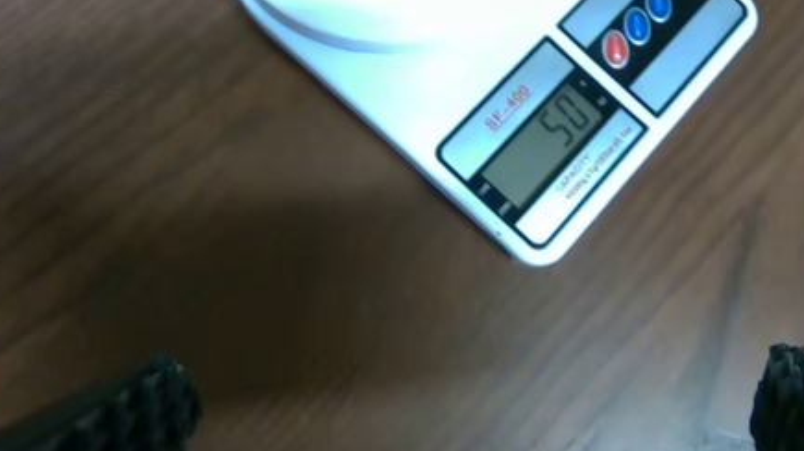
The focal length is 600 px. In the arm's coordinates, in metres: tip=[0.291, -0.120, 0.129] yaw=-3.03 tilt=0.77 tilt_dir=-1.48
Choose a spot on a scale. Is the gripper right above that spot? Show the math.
Scale: pixel (522, 50)
Spot straight below the gripper: (467, 381)
Offset right in the picture ≈ 0.019 m
Offset up in the picture ≈ 0.125 m
Picture right, in the arm's axes = (cos(yaw), sin(yaw)) = (cos(-3.03), sin(-3.03)) = (-0.994, -0.111)
Picture up, in the arm's axes = (-sin(yaw), cos(yaw)) = (0.111, -0.994)
Move = offset right * picture right + offset up * picture up = 0.019 * (-0.994, -0.111) + 0.125 * (0.111, -0.994) = (-0.005, -0.126) m
Target = tip + move = (0.291, -0.120) + (-0.005, -0.126) = (0.286, -0.246) m
Distance to move = sqrt((-0.005)^2 + (-0.126)^2) = 0.126 m
Lined up (within 0.02 m)? 0.126 >= 0.02, so no
